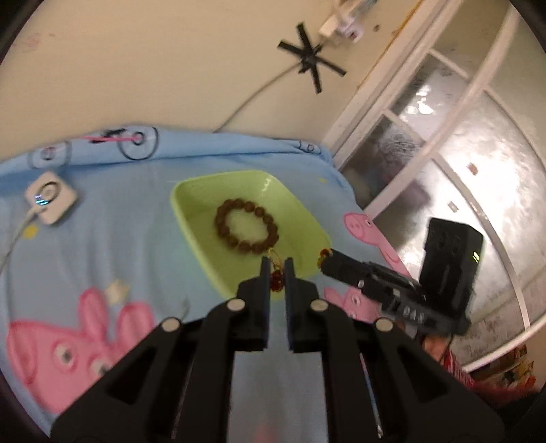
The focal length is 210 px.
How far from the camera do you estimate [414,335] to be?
0.502 feet

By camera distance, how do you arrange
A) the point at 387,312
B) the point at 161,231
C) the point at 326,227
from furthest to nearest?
the point at 326,227 → the point at 161,231 → the point at 387,312

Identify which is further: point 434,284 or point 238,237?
point 238,237

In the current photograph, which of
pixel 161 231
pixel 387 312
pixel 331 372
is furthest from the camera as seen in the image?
pixel 161 231

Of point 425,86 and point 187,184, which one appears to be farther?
point 425,86

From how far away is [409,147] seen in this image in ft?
1.641

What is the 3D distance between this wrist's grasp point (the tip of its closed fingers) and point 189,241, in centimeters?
10.1

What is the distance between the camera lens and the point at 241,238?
279 mm

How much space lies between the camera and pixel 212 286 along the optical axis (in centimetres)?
22.1

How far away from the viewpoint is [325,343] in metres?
0.061

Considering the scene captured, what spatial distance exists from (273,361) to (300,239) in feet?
0.578

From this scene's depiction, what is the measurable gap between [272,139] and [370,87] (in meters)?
0.337

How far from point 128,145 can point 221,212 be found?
0.182 metres

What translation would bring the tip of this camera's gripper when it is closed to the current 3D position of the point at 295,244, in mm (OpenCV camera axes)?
(29, 7, 180)

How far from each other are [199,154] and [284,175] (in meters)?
0.184

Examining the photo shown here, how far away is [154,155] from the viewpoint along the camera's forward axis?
286 mm

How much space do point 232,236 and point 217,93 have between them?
0.250 metres

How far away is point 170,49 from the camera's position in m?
0.199

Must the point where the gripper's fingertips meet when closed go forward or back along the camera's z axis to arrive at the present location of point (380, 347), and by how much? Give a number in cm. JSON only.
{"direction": "back", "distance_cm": 7.7}

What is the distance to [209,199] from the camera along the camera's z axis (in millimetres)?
276

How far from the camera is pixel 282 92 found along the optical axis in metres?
0.392

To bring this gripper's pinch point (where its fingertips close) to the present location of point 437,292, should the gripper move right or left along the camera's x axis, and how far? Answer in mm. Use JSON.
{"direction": "right", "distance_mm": 157}

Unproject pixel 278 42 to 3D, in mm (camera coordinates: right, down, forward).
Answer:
(5, -311, 282)

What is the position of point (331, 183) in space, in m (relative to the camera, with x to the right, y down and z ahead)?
(0.147, -0.087, 0.534)

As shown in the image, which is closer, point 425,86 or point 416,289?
point 416,289

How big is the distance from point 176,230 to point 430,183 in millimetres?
598

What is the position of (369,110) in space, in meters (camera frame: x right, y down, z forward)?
(0.288, -0.326, 0.543)
